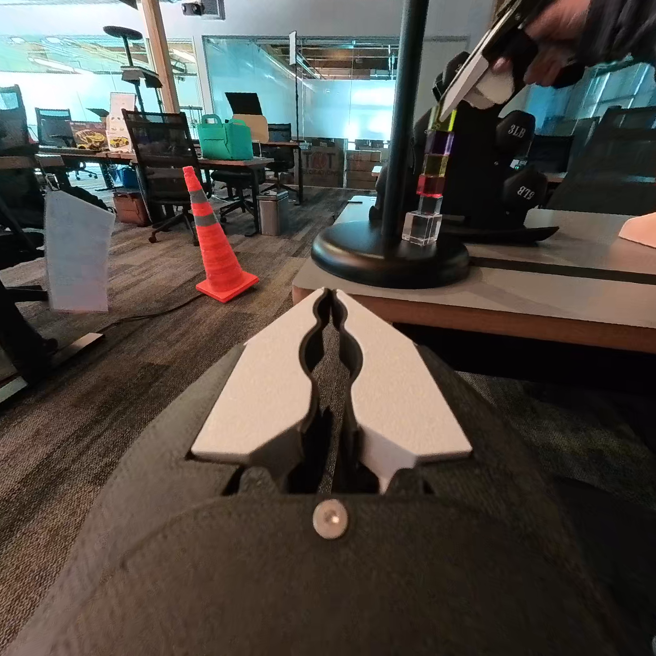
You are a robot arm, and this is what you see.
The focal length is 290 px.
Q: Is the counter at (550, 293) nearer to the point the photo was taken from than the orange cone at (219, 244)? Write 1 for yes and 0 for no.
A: 1
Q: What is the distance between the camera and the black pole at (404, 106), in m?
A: About 0.353 m.
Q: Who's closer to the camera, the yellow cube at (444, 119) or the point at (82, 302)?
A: The yellow cube at (444, 119) is nearer the lens.
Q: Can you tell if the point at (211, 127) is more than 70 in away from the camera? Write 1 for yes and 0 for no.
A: 1
